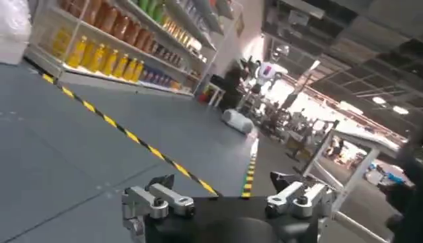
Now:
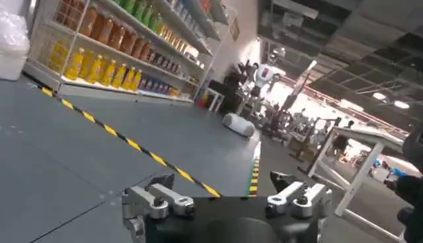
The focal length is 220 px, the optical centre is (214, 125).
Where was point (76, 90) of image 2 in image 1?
[77, 79]
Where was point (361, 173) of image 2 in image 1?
[355, 175]
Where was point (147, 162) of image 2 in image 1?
[144, 155]
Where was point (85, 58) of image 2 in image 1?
[87, 46]
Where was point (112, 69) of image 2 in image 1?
[113, 58]
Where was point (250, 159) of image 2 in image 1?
[246, 156]
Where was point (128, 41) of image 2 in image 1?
[131, 31]
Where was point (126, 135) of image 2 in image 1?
[125, 127]
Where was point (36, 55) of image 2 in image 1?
[38, 40]
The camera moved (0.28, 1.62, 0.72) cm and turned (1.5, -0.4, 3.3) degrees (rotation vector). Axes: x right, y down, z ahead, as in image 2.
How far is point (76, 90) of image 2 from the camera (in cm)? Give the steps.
Same point in image 1: (77, 79)
Lens distortion: small
Corrected for the turn = (77, 79) rotated by (-1.5, 0.4, -3.3) degrees = (78, 93)
Parallax in y = 93 − 90 = 3 px, too small to triangulate
Depth ≈ 171.9 cm
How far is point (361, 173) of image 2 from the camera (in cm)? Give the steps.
Same point in image 1: (355, 175)
Lens distortion: small
Corrected for the turn = (355, 175) rotated by (-1.5, 0.4, -3.3) degrees = (361, 173)
Parallax in x = 361 − 361 = 0 px, too small to triangulate
Depth ≈ 181.8 cm
